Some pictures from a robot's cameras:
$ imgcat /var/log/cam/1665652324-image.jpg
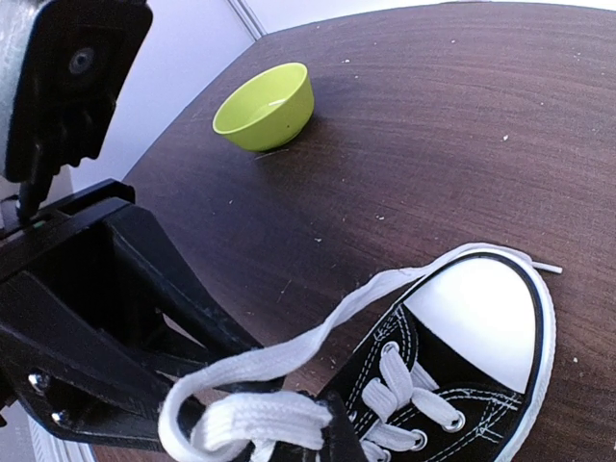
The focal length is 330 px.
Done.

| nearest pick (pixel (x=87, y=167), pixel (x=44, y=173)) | pixel (x=44, y=173) |
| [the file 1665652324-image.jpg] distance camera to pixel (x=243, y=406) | 6 cm |
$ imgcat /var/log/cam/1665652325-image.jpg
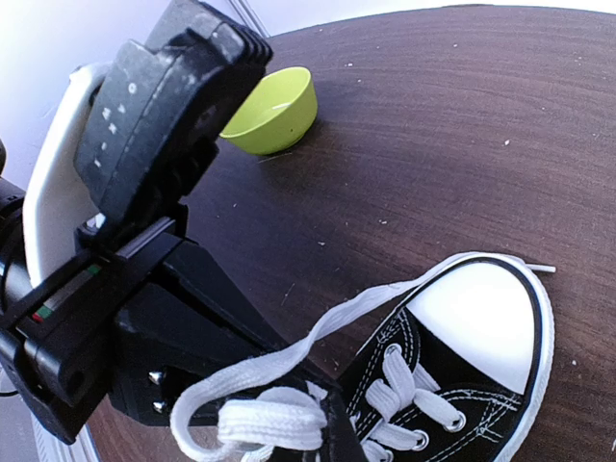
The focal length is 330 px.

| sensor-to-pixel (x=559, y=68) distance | 22 cm |
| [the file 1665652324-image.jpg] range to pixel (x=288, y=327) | 20 cm |
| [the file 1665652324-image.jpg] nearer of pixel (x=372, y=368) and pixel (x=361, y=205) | pixel (x=372, y=368) |
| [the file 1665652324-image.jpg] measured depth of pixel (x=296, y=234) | 25 cm |
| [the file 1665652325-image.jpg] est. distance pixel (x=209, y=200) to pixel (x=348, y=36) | 34 cm |
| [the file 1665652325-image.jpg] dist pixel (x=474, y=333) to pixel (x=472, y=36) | 35 cm |
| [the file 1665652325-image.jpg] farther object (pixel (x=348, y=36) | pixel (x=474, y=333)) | pixel (x=348, y=36) |
